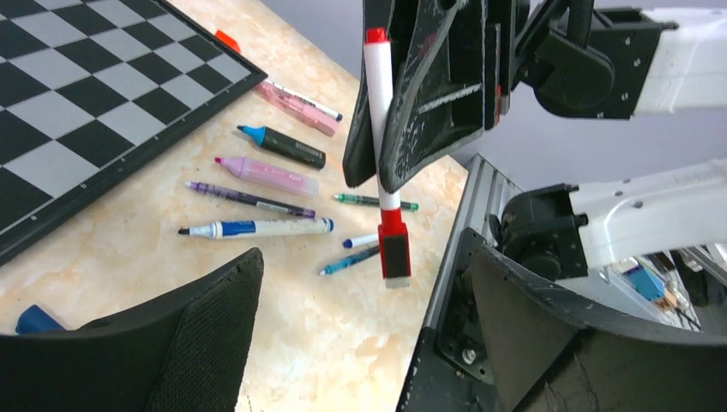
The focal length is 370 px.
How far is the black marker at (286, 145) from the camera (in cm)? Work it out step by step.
Real size ≈ 9.8 cm
Edge pixels: (237, 126), (325, 161)
Apparent size = sqrt((325 - 237)^2 + (161 - 126)^2) = 95 px
Depth = focal length * real size / apparent size = 370 * 9.8 / 95 = 38.2 cm
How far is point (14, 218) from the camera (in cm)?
21.9
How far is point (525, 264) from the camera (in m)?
0.327
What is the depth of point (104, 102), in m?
0.298
